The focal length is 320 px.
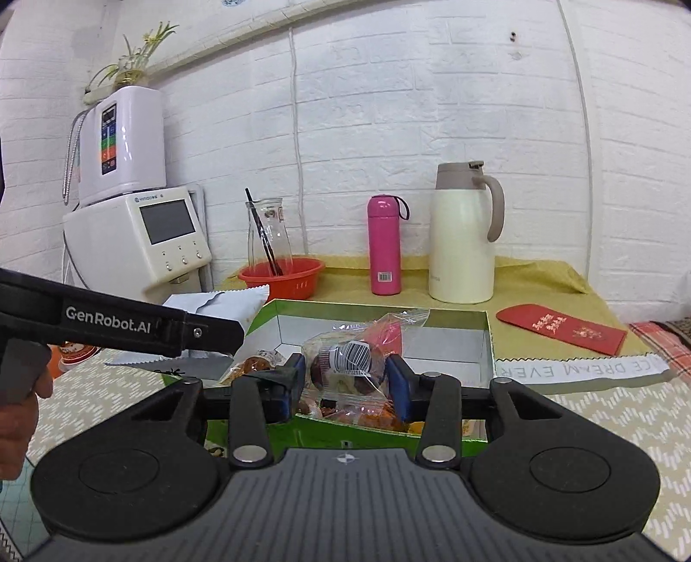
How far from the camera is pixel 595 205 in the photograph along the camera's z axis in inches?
21.14

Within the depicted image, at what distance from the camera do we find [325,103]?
653mm

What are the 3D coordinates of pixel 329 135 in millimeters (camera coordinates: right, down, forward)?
(-40, -328, 672)

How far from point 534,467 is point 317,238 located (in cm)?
72.2

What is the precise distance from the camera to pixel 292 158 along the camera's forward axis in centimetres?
70.9

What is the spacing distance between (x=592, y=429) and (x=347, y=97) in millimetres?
735

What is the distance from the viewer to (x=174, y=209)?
72.0 cm

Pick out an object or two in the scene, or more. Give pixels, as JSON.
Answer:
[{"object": "box", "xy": [482, 320]}]

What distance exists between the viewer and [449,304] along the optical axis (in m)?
0.58

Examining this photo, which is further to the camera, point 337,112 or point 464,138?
point 337,112

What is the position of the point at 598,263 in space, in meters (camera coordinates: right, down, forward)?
(0.569, -0.042, 0.566)

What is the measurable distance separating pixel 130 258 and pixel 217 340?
654 mm

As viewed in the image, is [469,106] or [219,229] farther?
[219,229]

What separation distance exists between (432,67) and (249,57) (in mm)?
459

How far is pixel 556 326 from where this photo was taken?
421 millimetres

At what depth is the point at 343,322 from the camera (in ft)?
1.32

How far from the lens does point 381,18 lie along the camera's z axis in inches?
21.88

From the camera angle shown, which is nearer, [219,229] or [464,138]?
[464,138]
